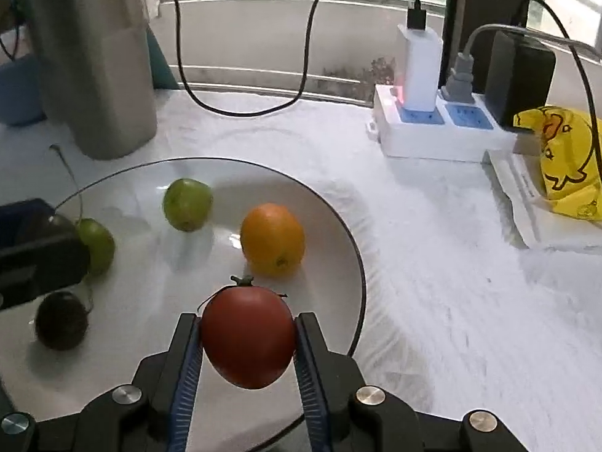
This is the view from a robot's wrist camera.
Question: Tapping the white bowl at (164, 270) on its left edge sends it which way, toward the centre or away from the centre of the image?
Answer: toward the centre

Question: Would a gripper entering from the right border of the photo reach the white bowl at (164, 270) sooner than one entering from the left border?
Answer: no

